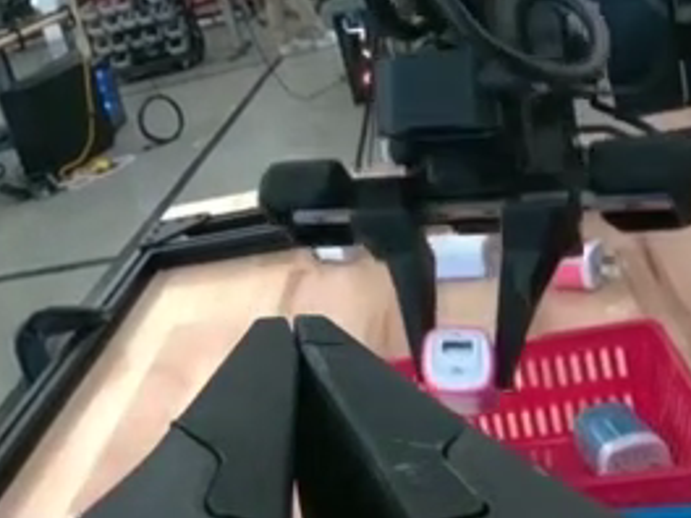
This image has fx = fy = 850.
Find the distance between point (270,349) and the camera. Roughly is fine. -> Approx. 9 cm
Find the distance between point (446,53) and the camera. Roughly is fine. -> Approx. 34 cm
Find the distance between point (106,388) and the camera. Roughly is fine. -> Approx. 61 cm
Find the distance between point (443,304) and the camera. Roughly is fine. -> Approx. 63 cm
